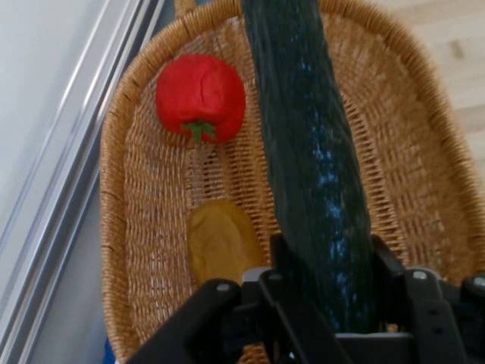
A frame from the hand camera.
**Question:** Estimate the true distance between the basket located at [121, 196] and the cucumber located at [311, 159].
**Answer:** The distance is about 236 mm.

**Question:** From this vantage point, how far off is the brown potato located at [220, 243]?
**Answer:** The camera is 319 mm from the brown potato located at [220, 243].

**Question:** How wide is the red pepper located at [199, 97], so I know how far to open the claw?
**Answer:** 74 mm, roughly.

